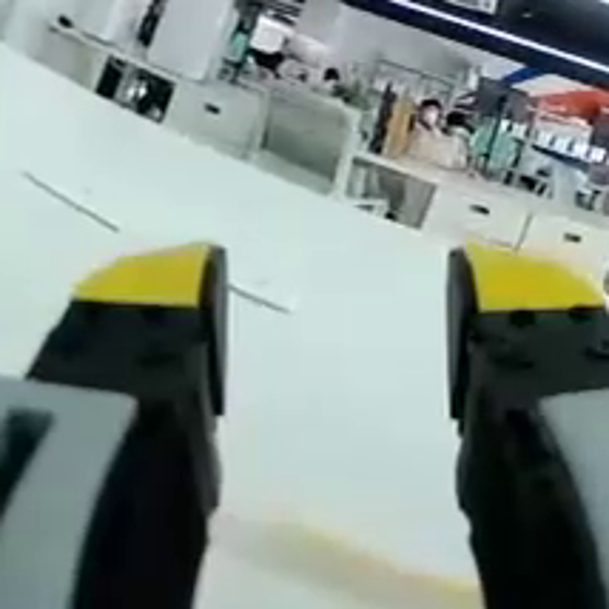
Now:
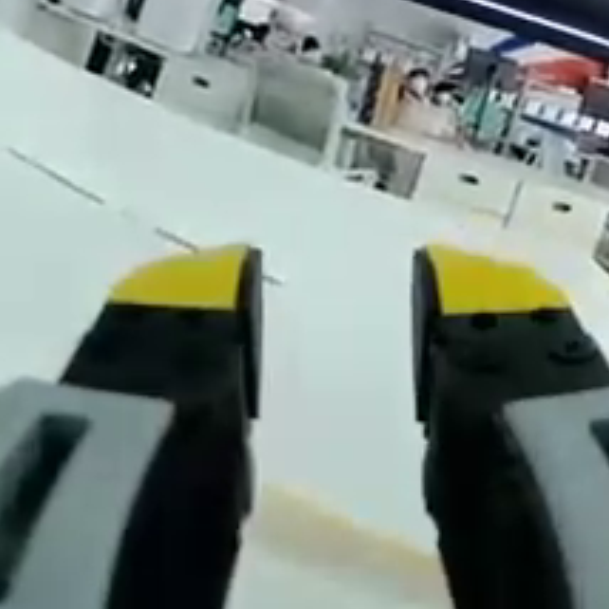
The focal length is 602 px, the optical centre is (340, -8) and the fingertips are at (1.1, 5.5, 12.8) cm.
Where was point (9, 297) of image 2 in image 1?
[19, 317]
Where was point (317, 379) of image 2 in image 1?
[326, 403]
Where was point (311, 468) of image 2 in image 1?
[316, 489]
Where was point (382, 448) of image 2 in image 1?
[390, 470]
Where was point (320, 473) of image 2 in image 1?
[325, 495]
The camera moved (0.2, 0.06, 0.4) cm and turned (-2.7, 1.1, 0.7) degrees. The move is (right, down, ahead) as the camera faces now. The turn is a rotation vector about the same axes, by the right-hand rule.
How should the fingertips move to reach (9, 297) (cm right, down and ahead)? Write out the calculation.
Match in image 1: (19, 317)
Lens distortion: too large to triangulate
Depth ≈ 26.9 cm
Right of the camera ≈ -18.6 cm
Down from the camera ≈ 17.2 cm
From the fingertips = (right, down, depth) - fingertips = (-18.6, 17.2, 26.9) - (1.1, 5.5, 12.8) = (-19.7, 11.7, 14.1) cm
Would closing now pinch that exact spot? no
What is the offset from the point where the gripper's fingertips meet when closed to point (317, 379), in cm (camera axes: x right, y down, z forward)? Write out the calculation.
Match in image 1: (326, 403)
Lens distortion: too large to triangulate
Depth ≈ 31.2 cm
Right of the camera ≈ -1.4 cm
Down from the camera ≈ 23.7 cm
From the fingertips = (right, down, depth) - fingertips = (-1.4, 23.7, 31.2) - (1.1, 5.5, 12.8) = (-2.5, 18.2, 18.4) cm
Would closing now pinch that exact spot? no
